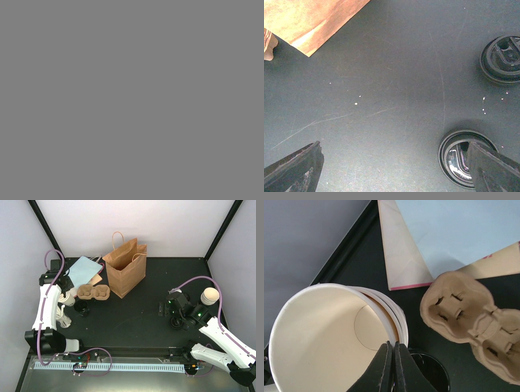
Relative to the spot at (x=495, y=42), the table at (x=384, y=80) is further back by 6.8 centimetres.
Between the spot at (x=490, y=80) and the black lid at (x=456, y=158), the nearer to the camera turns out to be the black lid at (x=456, y=158).
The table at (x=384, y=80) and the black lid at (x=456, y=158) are 19.3 centimetres apart.
